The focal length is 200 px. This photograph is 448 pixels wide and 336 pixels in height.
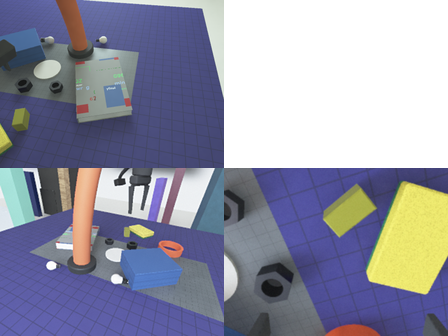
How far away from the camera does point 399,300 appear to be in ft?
0.881

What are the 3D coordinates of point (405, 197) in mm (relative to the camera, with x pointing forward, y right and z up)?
(186, 64, 50)

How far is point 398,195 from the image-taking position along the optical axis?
7.71 inches

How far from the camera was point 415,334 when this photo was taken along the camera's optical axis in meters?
0.295

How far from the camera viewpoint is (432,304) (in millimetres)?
273

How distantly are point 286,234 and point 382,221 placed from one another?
10.7 centimetres

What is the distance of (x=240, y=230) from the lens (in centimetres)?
21.9

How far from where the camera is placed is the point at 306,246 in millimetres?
230

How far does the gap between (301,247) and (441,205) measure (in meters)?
0.151

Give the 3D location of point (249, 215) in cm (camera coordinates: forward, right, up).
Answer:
(21.2, -9.3, 4.0)

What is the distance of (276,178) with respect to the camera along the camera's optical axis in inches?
7.74

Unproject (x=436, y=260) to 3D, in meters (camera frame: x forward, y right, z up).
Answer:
(0.216, 0.105, -0.008)

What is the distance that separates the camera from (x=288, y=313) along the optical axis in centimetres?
27.1

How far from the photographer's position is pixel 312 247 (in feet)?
0.760
